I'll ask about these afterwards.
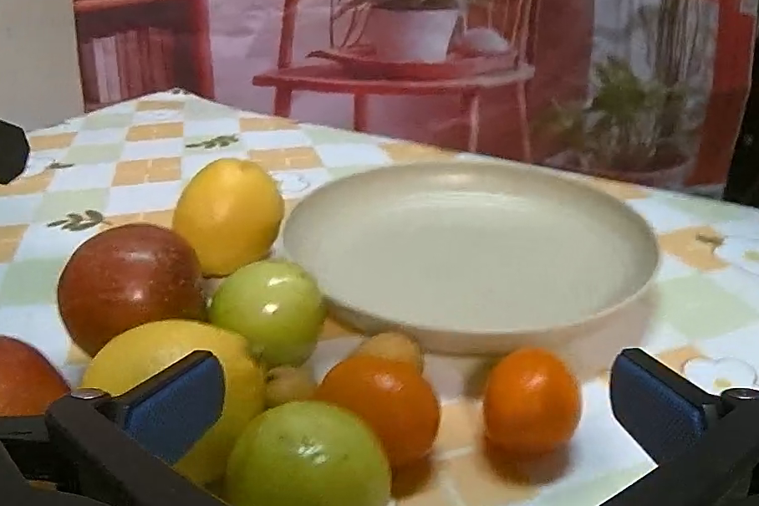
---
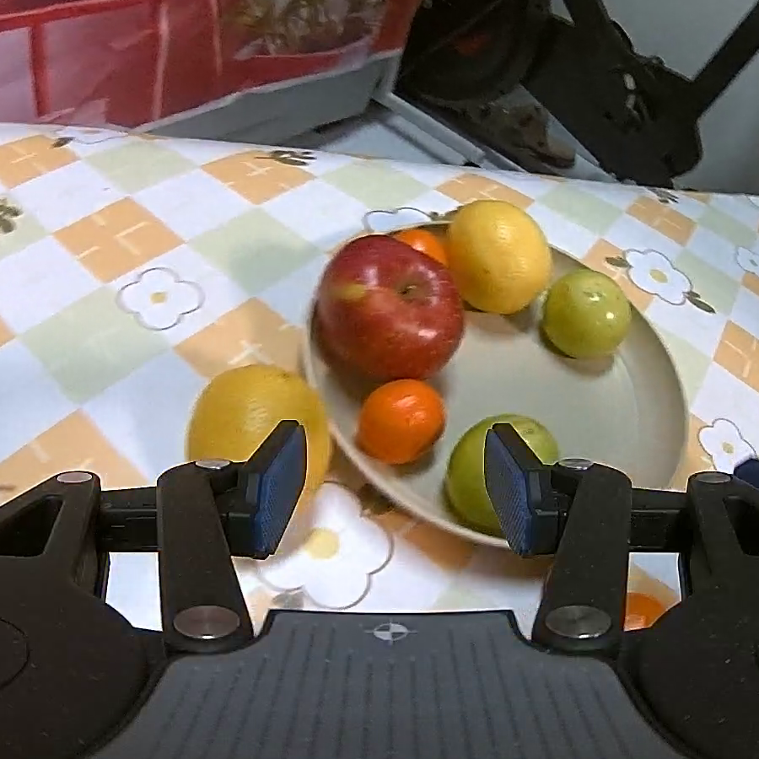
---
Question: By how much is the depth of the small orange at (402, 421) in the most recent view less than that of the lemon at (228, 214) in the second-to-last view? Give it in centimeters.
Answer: 5.0

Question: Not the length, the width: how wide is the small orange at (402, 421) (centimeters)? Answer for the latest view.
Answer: 3.6

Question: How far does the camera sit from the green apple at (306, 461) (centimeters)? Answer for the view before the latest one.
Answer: 15.4

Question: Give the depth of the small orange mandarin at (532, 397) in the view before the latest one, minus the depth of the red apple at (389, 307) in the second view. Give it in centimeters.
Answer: -6.2

